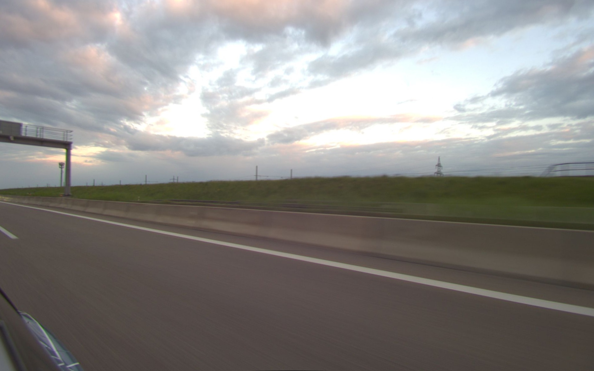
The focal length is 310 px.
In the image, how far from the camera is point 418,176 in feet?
106

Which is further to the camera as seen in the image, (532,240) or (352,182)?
(352,182)

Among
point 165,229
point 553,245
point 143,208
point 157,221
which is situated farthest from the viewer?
point 143,208

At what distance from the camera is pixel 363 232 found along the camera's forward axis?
7.00 m

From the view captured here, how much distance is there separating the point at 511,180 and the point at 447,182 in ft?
16.0

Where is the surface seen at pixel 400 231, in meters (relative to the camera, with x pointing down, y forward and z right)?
(0.96, 6.49, 2.27)

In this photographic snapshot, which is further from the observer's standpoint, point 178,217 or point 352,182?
point 352,182

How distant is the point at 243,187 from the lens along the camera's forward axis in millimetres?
48519

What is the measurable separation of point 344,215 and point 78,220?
557 inches

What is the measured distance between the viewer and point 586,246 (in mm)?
4630

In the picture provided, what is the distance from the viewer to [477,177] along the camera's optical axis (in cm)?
2764

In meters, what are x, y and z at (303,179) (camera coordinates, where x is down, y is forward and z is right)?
(-0.66, 42.08, 1.55)

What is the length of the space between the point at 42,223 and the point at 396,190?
27427 millimetres

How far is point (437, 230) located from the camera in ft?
19.9

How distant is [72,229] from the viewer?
39.5ft

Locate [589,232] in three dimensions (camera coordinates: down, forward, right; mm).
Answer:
(711, 4661, 4484)

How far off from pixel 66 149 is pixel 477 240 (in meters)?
32.8

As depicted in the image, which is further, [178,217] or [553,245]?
[178,217]

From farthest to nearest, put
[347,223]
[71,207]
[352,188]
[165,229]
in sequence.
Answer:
[352,188] > [71,207] > [165,229] > [347,223]

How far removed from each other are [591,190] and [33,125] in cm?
4298

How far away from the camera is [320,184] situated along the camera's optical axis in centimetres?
3902

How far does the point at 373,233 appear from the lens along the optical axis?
22.4 ft

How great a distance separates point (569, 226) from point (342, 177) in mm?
34056
